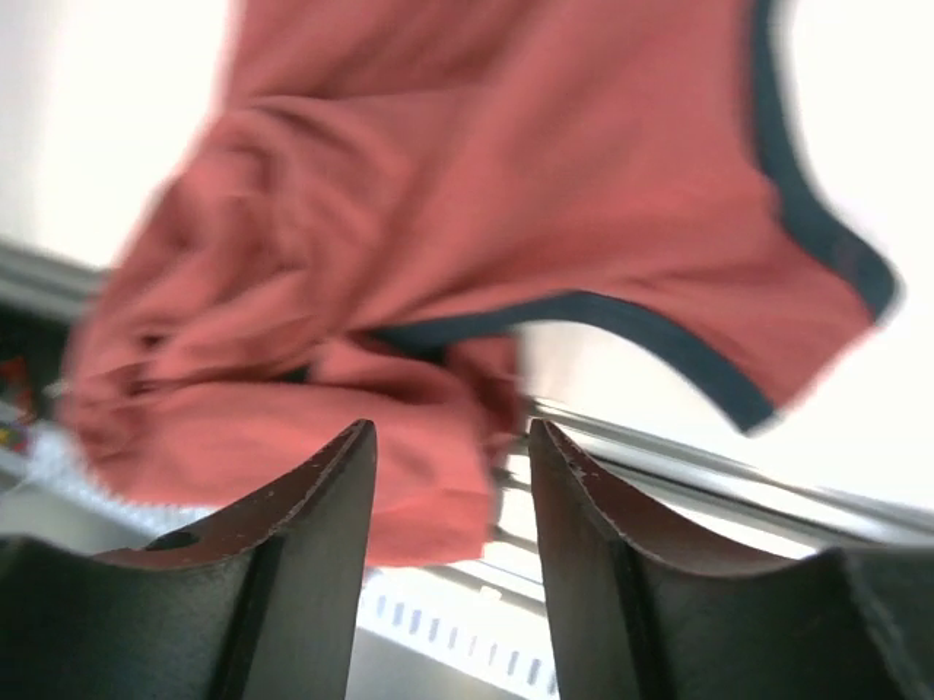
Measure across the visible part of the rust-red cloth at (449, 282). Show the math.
Actual size ~ 30.8 cm
Opposite edges: (108, 282), (892, 282)
Apparent size = 892 - 108 = 784 px
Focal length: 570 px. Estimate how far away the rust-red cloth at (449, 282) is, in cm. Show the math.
Depth = focal length * actual size / apparent size = 570 * 30.8 / 784 = 22.4 cm
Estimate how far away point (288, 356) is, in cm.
24.2
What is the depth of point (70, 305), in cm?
35.3
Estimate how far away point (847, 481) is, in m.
0.23
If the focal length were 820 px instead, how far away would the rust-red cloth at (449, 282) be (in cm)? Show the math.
Depth = focal length * actual size / apparent size = 820 * 30.8 / 784 = 32.2 cm
